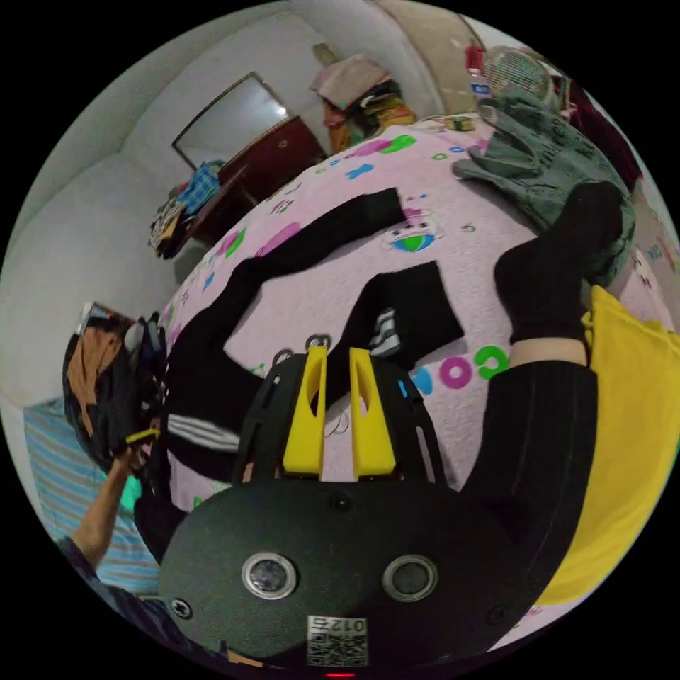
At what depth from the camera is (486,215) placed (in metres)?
0.23

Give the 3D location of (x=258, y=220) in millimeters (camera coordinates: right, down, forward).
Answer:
(-288, -444, 598)

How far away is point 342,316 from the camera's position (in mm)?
291

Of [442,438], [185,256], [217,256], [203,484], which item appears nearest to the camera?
[442,438]

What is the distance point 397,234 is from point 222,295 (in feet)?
1.38

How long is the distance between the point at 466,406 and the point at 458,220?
27.5cm

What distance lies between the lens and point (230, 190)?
1373 millimetres

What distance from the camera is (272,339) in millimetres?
350

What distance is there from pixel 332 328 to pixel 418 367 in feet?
0.45

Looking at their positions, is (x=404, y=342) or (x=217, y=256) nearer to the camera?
(x=404, y=342)

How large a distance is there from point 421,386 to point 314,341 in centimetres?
16.7

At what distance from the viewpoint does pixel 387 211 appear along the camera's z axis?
11.24 inches

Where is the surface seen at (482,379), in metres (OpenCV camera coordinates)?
(0.154, 0.036, 0.181)

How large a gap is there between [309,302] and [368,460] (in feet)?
0.98

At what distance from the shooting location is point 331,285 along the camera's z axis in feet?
1.05

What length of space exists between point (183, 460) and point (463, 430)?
2.031ft

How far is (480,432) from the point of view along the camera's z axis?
16.5cm

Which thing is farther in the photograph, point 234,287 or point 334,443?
point 234,287

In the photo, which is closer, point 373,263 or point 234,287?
point 373,263

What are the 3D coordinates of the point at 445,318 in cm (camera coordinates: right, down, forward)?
(11.5, -2.9, 19.7)

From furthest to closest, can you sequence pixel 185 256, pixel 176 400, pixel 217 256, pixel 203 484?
pixel 185 256 > pixel 217 256 > pixel 176 400 > pixel 203 484

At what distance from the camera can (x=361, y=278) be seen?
297 mm

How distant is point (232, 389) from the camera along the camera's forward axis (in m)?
0.36
